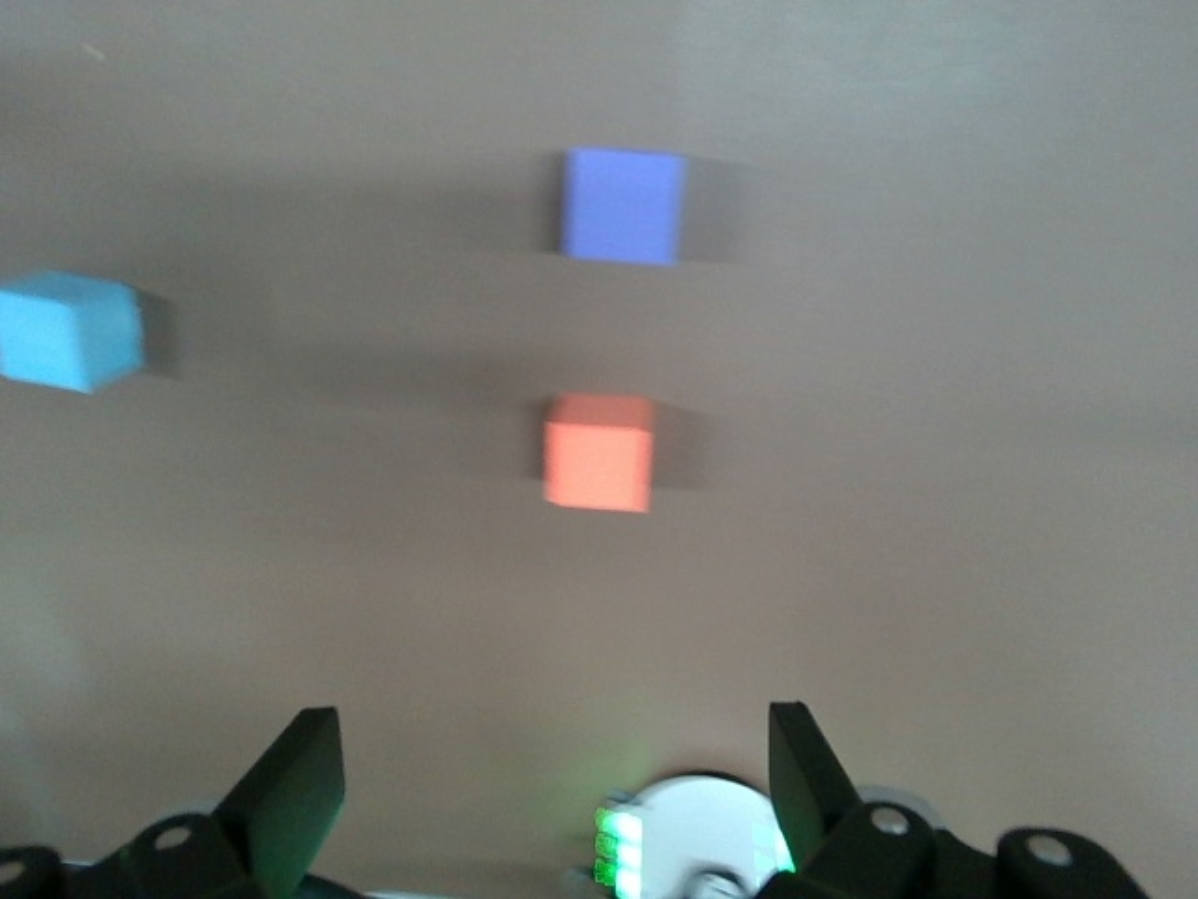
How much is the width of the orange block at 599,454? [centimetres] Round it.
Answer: 7 cm
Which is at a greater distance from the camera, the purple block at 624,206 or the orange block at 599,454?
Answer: the orange block
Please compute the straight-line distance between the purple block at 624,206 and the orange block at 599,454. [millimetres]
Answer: 155 mm
